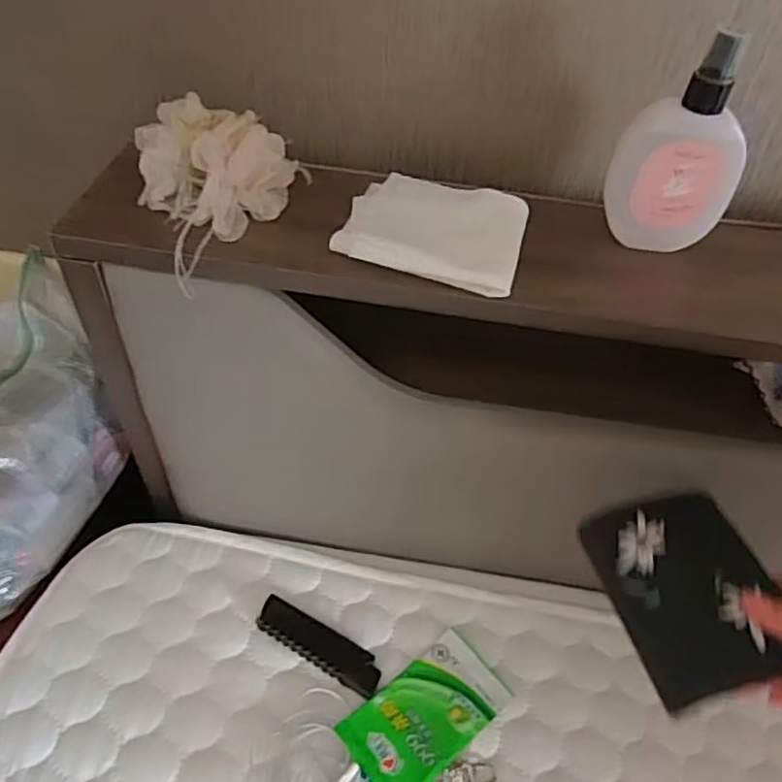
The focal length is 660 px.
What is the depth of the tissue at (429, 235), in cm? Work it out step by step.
Edges: (351, 202), (519, 251)
Real size ≈ 11.0 cm
Size in the image = √((519 - 351)² + (251 - 202)²) = 175 px
Depth = focal length × real size / size in the image = 660 × 11.0 / 175 = 41.5 cm
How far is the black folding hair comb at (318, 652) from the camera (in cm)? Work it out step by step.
Edges: (262, 606), (379, 682)
Real size ≈ 10.6 cm
Size in the image = √((379 - 262)² + (682 - 606)²) = 140 px
Depth = focal length × real size / size in the image = 660 × 10.6 / 140 = 50.0 cm
